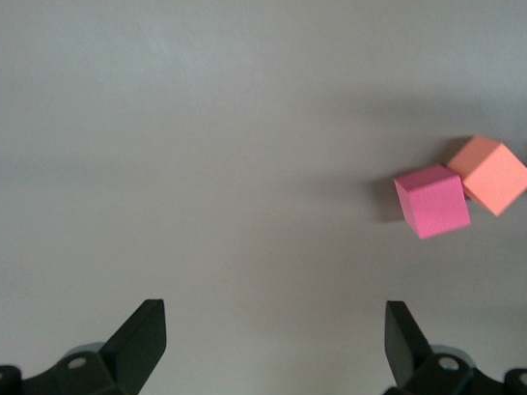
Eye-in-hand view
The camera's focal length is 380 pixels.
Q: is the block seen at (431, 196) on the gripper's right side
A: yes
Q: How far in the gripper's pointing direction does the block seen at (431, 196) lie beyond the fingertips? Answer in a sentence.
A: Ignoring sideways offset, the block seen at (431, 196) is ahead of the fingertips along the gripper's axis by 25.9 centimetres.
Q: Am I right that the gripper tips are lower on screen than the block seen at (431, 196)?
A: Yes.
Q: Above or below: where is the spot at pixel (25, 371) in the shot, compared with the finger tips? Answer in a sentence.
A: The spot at pixel (25, 371) appears below the finger tips in the shot.
